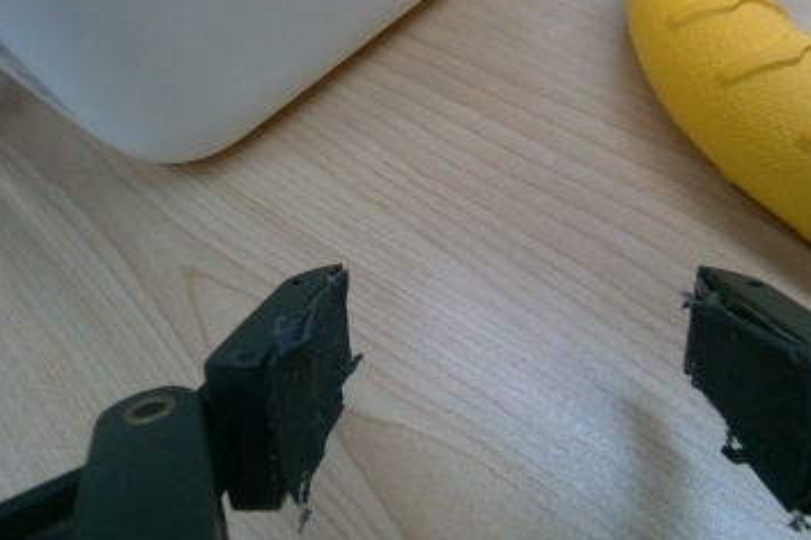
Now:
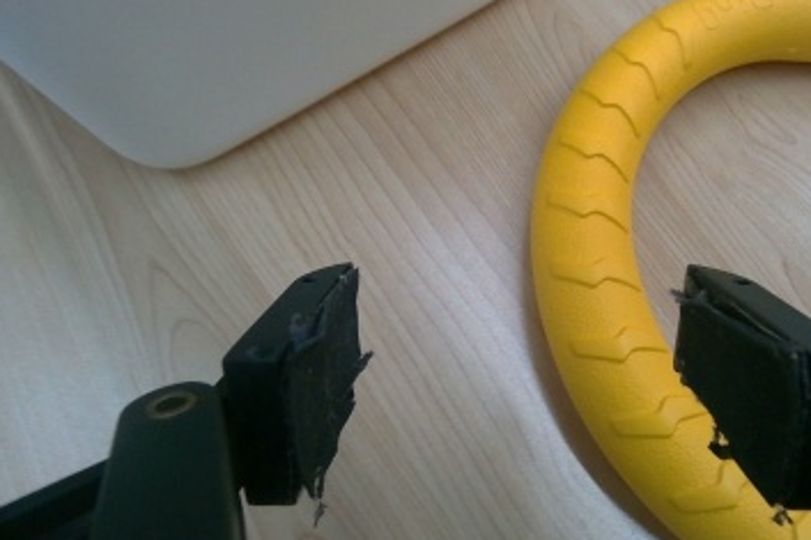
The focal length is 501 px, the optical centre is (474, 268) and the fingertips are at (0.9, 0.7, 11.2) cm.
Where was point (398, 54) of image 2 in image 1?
[414, 6]
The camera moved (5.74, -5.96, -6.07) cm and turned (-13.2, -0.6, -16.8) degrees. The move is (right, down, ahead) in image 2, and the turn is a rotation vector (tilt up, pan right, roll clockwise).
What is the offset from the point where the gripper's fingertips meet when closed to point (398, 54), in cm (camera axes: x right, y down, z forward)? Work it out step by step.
Same point in image 1: (414, 6)
Lens distortion: small
With the camera's turn undone = (414, 6) rotated by (13.2, 0.6, 16.8) degrees = (520, -170)
Shift in y = -170 − 54 = -224 px
Pixels from centre = -170 − 268 = -438 px
Depth = (focal length × move down − pixels from centre × move ahead) / shift = (501 × (-5.96) − (-438) × (-6.07)) / (-224) = (-2985.96 − 2658.66) / (-224) = -5644.62 / (-224) = 25.2 cm
Right of the camera = (x − centre x) × depth / focal length = (398 − 474) × 25.2 / 501 = -3.8 cm
Down from the camera = (y − centre y) × depth / focal length = (54 − 268) × 25.2 / 501 = -10.8 cm
Offset = (right, down, depth) − fingertips = (-3.8, -10.8, 25.2) − (0.9, 0.7, 11.2) = (-4.7, -11.5, 14.0) cm
Between the fingers? no
